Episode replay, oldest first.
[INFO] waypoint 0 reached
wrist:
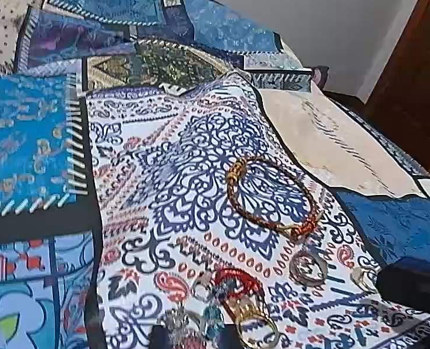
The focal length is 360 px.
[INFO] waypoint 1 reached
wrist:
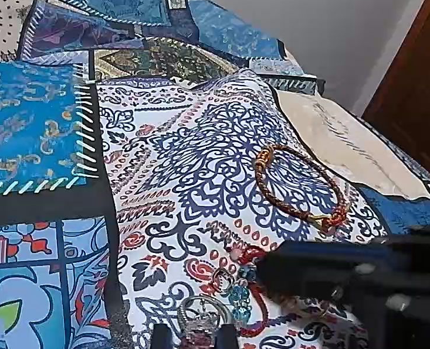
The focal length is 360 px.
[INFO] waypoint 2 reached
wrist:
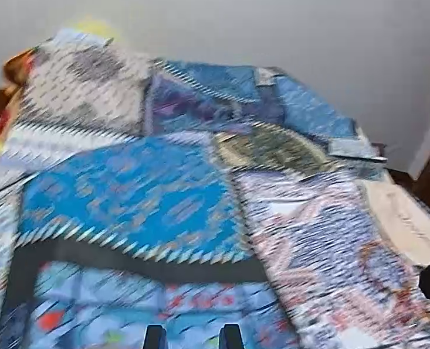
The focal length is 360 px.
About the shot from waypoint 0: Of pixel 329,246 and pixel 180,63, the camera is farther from pixel 180,63.
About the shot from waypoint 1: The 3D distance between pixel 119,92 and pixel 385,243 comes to 24.8cm.
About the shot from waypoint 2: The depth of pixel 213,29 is 149.7cm.
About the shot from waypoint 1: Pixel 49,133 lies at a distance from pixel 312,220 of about 18.7cm.
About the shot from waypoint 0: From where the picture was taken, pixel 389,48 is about 201.8cm away.
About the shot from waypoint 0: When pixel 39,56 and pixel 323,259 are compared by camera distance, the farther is pixel 39,56.
